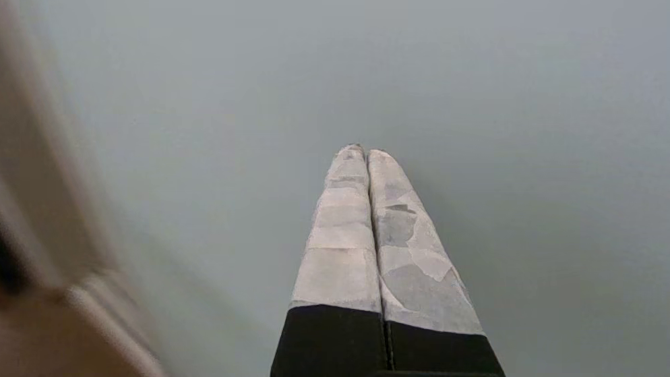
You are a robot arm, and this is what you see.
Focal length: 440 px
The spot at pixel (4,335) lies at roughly 956mm from the camera.
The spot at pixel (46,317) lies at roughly 1000mm from the camera.
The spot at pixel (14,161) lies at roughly 693mm from the camera.
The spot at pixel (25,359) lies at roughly 933mm from the camera.
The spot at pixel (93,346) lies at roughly 976mm from the camera.
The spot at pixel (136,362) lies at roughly 935mm from the camera.
